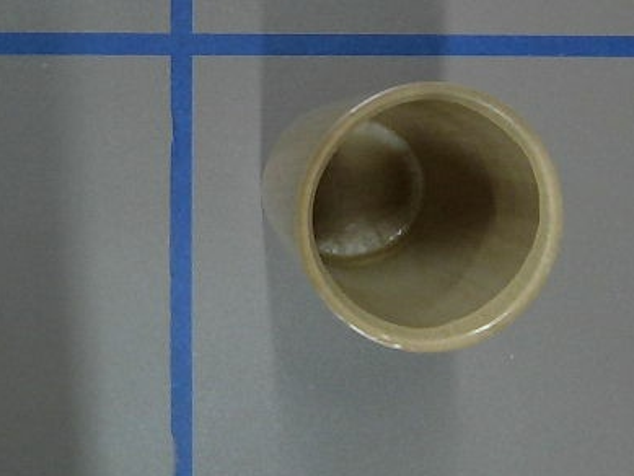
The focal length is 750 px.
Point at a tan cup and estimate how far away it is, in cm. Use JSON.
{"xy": [427, 215], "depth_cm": 33.6}
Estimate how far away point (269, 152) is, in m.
0.348
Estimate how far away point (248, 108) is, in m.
0.346
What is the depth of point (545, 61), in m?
0.356
